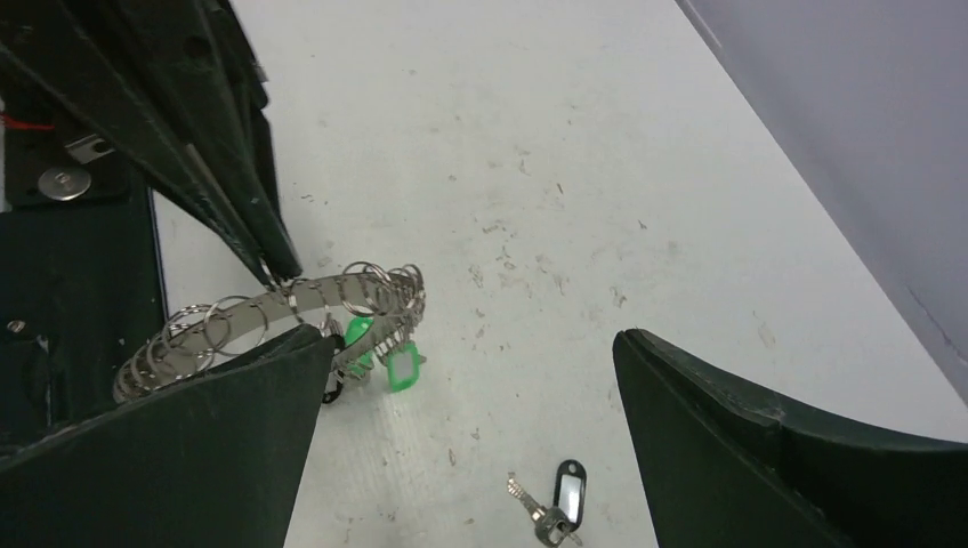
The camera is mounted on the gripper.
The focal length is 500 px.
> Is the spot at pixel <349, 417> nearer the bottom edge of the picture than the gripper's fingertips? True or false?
True.
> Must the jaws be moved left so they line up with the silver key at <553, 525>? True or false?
False.
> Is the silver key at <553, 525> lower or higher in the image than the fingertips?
Lower.
